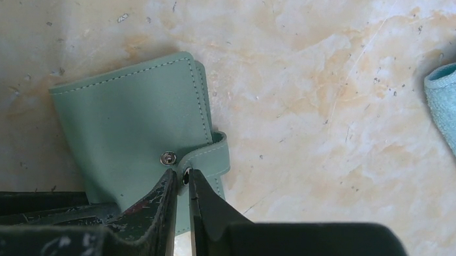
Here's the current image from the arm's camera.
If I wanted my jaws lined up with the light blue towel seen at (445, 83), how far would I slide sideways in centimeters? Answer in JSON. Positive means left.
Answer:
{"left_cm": -16.9}
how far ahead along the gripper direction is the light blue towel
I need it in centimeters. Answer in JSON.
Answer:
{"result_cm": 6.1}
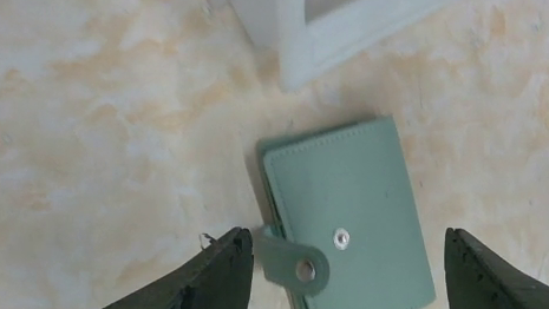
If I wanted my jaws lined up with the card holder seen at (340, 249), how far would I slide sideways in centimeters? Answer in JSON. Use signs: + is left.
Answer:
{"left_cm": 0.3}
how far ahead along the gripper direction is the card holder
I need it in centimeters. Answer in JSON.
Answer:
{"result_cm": 5.5}
